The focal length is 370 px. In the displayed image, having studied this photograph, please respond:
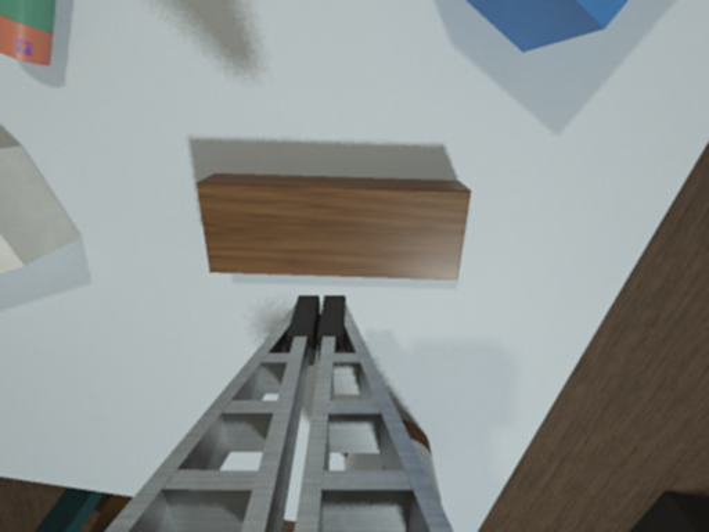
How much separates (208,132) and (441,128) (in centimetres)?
11.6

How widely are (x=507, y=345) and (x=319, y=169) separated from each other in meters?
0.160

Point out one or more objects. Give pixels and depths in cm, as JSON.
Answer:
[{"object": "block", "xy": [334, 226], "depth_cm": 17.8}]

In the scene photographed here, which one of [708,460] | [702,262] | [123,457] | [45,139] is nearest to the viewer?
[45,139]

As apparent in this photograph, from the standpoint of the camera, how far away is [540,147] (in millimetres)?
187

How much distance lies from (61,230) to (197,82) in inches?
4.28

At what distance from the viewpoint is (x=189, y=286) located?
22.1 centimetres

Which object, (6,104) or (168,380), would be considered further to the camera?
(168,380)

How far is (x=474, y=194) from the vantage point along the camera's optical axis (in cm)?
19.7

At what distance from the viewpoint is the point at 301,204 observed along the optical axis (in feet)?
0.571

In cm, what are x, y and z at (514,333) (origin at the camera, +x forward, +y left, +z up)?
(23.3, -10.1, -4.2)

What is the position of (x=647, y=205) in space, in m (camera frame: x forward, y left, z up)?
(0.199, -0.157, 0.032)

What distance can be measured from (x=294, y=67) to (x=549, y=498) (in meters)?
1.666

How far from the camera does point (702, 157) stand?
0.849 m

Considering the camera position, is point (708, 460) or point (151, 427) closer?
point (151, 427)

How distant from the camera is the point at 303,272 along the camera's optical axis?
18.8cm

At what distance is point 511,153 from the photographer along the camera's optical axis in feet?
0.617

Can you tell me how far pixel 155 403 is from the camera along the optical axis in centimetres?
26.0
